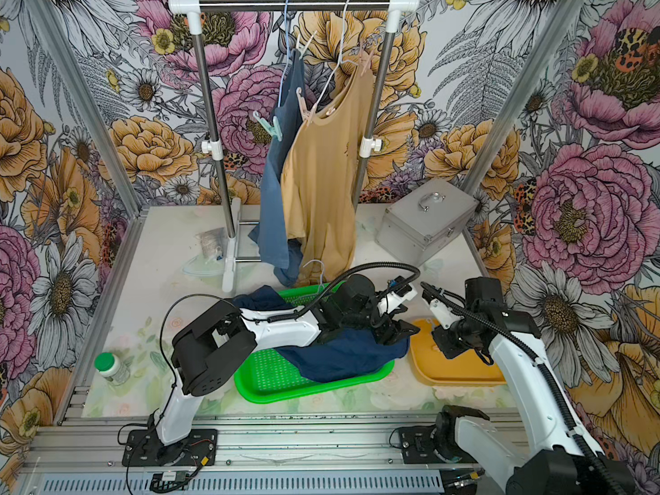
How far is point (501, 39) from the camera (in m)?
0.851
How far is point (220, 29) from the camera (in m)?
0.836
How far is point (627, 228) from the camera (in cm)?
66.8
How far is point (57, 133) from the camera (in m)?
0.856
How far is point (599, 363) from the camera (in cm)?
72.5
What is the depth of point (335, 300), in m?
0.681
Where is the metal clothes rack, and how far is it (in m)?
(396, 6), 0.599 m
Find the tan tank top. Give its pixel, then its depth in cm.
(324, 149), 69.6 cm
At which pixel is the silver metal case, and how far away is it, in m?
(415, 228), 0.971 m
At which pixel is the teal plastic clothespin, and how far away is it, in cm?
(274, 130), 63.2 cm
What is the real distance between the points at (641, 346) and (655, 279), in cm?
13.1
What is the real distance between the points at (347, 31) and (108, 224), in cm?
90.1
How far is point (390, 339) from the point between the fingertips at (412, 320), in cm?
9.3
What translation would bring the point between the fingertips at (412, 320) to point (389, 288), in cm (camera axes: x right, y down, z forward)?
-8.1, -8.7, -9.2
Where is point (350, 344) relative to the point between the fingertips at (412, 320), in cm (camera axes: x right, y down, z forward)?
-13.8, 6.5, 2.7
